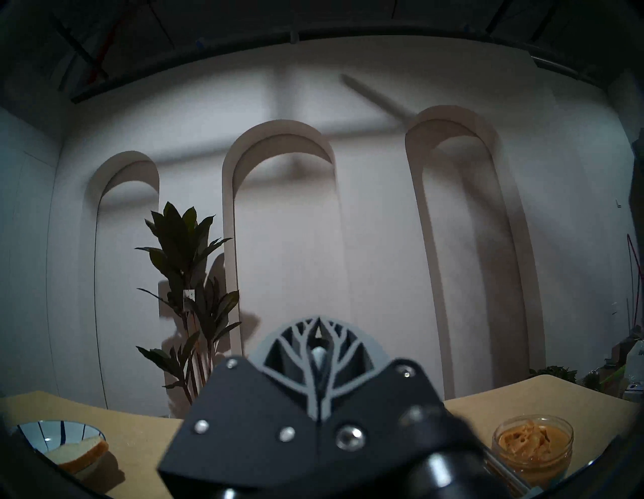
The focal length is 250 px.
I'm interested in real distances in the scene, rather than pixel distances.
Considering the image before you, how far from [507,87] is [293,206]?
2.074m

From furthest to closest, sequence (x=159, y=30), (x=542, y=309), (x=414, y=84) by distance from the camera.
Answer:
(x=159, y=30)
(x=414, y=84)
(x=542, y=309)

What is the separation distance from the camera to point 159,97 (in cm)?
180.3

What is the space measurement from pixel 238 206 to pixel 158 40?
337.5 centimetres

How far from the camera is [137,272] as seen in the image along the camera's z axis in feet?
5.758

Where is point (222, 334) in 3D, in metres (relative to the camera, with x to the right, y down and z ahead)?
(-0.583, 0.513, 1.430)

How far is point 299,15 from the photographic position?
252.5 cm

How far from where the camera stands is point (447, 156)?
1.821 meters

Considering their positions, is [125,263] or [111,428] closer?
[111,428]

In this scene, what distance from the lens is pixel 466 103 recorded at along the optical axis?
1.686 meters

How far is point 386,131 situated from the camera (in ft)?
5.455

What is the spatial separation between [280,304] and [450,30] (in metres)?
2.780

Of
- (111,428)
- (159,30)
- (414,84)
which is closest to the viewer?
(111,428)

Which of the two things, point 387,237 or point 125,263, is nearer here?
point 387,237

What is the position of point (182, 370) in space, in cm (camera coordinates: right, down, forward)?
(-75.7, 67.7, 126.2)

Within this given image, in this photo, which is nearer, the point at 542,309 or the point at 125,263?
the point at 542,309

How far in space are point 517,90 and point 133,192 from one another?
3.383 m

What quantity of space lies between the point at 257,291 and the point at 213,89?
1624 millimetres

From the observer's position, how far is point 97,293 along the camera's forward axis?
5.738 ft

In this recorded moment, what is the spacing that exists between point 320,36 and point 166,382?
2.909 meters

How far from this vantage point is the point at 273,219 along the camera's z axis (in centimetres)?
179.2

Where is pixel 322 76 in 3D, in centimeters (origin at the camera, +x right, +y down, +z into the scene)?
(3.1, -133.2, 176.8)

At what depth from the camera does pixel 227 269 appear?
157.3 centimetres
